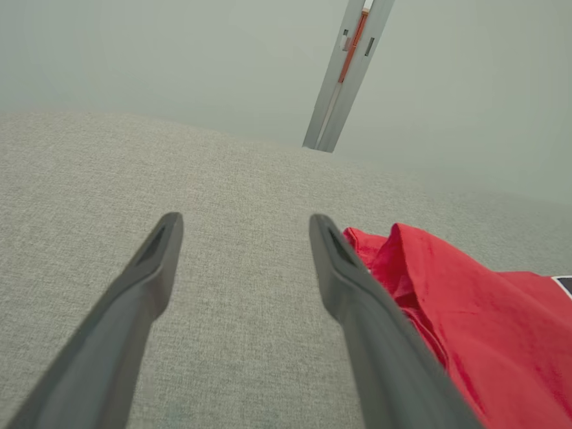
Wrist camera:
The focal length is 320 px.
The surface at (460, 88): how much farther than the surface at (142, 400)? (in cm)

57.0 cm.

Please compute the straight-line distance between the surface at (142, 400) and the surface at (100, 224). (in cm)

13.4 cm.

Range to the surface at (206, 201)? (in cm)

28.0 cm.

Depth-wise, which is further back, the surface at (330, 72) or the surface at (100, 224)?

The surface at (330, 72).

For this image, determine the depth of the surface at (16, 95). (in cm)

63.0 cm.

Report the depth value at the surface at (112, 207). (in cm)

24.1 cm.

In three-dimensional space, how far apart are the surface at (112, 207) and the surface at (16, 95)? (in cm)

67.8 cm.

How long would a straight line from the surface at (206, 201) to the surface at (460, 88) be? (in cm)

67.6 cm.

